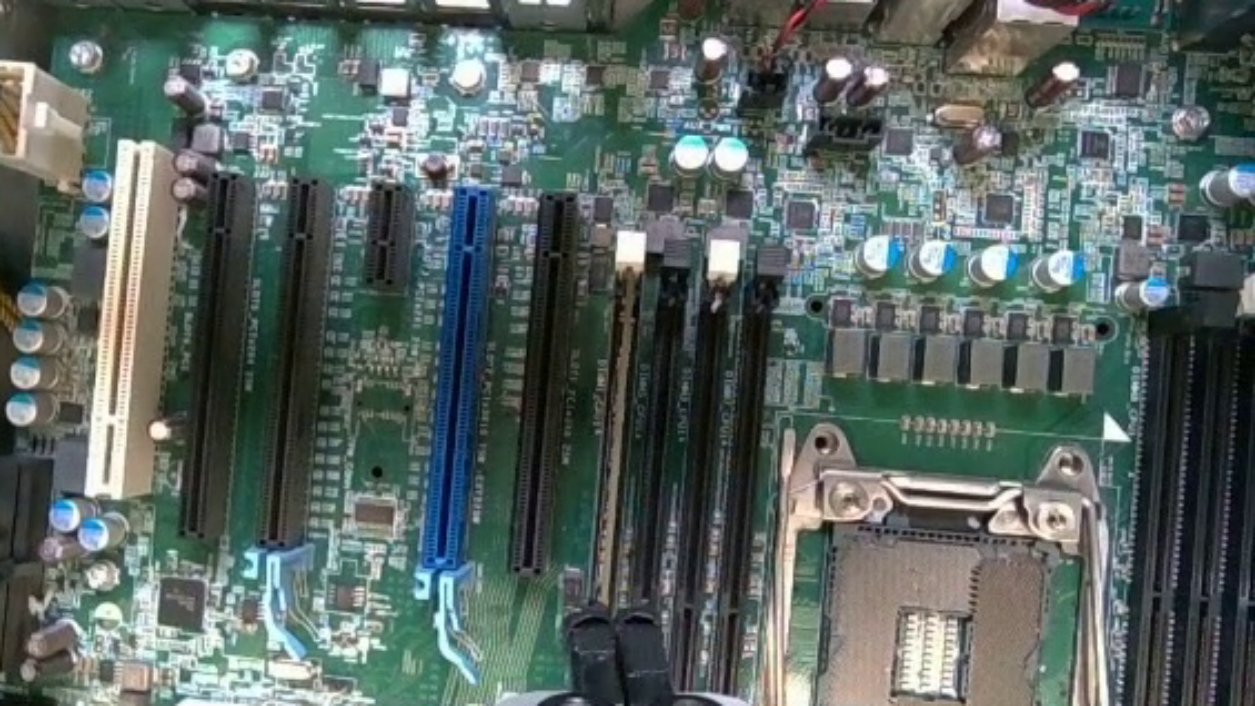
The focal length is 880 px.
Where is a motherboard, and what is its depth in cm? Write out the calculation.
Pixel: (536, 327)
Edges: (22, 439), (1142, 377)
Apparent size = sqrt((1142 - 22)^2 + (439 - 377)^2) = 1122 px
Physical size ≈ 27.4 cm
Distance from the camera = focal length * physical size / apparent size = 880 * 27.4 / 1122 = 21.5 cm
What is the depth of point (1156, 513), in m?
0.196
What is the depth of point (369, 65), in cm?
21.8
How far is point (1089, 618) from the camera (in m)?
0.201
